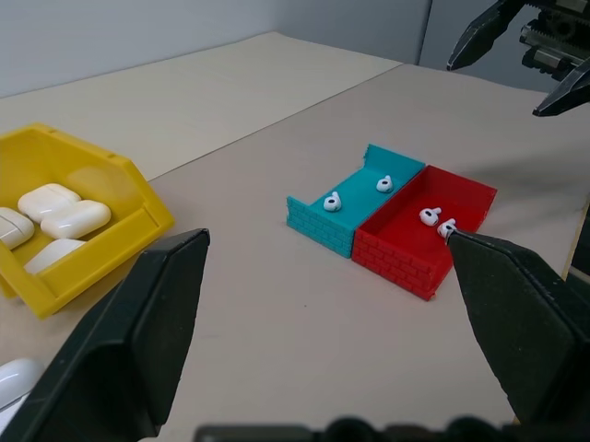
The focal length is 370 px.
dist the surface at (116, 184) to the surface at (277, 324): 17.1 centimetres
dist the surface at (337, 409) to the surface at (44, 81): 67.7 centimetres
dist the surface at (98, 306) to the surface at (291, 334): 19.3 centimetres
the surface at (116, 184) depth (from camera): 29.2 centimetres
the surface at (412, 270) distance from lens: 26.2 centimetres
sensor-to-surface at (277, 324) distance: 25.2 centimetres
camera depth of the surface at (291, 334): 24.6 centimetres
